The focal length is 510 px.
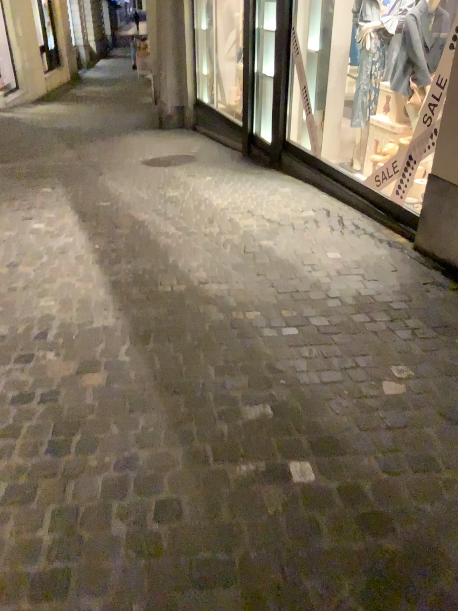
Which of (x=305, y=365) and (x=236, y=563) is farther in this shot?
(x=305, y=365)

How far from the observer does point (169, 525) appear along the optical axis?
1458 mm

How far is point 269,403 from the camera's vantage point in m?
1.96

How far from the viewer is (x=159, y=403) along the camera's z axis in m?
1.97

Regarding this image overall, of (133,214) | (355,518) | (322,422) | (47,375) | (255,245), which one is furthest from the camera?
(133,214)

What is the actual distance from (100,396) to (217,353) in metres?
0.55

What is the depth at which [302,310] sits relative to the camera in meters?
2.68

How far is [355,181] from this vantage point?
4512 millimetres

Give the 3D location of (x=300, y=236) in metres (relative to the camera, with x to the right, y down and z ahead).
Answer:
(0.55, -0.47, 3.85)

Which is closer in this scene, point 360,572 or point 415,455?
point 360,572

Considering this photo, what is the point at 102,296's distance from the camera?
291cm

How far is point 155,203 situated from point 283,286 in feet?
7.39

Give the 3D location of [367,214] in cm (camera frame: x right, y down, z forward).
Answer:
(117, -70, 425)

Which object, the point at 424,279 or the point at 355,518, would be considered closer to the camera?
the point at 355,518

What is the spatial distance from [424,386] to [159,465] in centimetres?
110

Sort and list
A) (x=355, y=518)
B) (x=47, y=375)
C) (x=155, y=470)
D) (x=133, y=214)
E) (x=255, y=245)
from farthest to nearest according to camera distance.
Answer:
(x=133, y=214), (x=255, y=245), (x=47, y=375), (x=155, y=470), (x=355, y=518)

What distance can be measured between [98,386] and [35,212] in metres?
3.05

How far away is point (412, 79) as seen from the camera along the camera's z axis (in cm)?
406

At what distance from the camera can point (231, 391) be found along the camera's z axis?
2.03 meters

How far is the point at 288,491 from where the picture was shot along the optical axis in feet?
5.13

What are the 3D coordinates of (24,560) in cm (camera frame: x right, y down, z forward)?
(-55, 71, 137)

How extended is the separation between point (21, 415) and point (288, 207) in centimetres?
316

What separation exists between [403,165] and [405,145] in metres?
0.15
